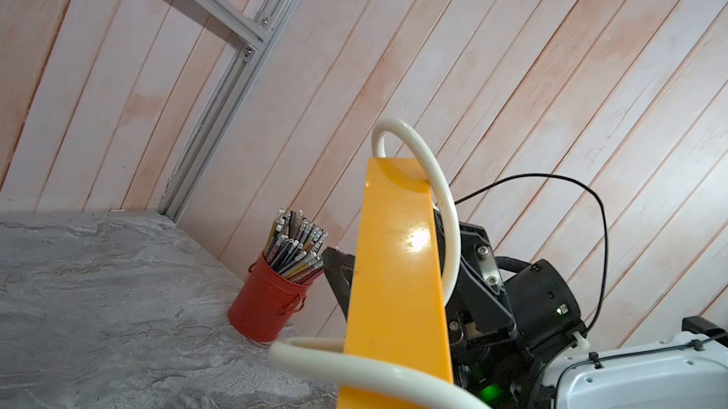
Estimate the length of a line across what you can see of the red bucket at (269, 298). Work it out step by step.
Actual size ~ 11.1 cm
Edges: (246, 336), (282, 277)
Size in pixels = sqrt((282 - 246)**2 + (336 - 277)**2) = 69 px
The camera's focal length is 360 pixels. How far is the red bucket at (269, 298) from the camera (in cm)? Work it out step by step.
Distance from the camera = focal length * actual size / size in pixels = 360 * 11.1 / 69 = 57.9 cm
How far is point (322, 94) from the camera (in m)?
0.695
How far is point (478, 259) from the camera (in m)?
0.246
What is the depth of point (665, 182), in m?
0.621
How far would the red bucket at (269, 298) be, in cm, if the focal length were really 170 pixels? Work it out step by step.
Distance from the camera = focal length * actual size / size in pixels = 170 * 11.1 / 69 = 27.3 cm
